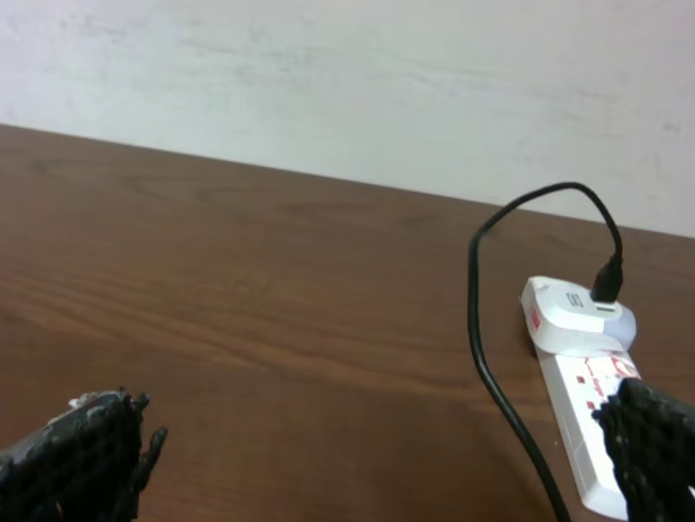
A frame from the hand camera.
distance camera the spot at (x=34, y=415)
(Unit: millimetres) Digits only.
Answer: 281
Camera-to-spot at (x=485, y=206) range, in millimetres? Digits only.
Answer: 594
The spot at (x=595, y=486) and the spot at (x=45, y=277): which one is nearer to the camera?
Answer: spot at (x=595, y=486)
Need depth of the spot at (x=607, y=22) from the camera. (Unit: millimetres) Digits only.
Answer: 490
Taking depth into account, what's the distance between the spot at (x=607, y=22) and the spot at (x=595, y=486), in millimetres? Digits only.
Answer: 470
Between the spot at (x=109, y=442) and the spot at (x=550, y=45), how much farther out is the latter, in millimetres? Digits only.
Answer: 425
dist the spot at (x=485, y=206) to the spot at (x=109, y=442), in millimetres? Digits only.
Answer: 564
